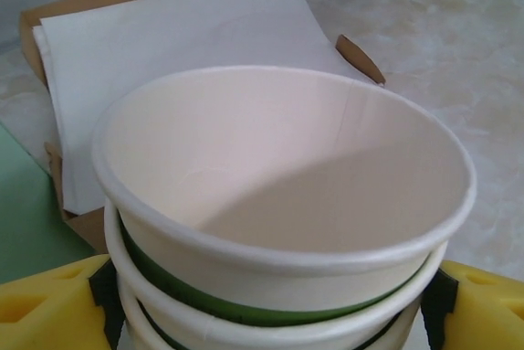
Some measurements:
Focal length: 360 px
Operator: Teleop here, how wide is the top cup at <287, 194> so I can set the jaws? Tell me briefly.
Robot: roughly 7.6 centimetres
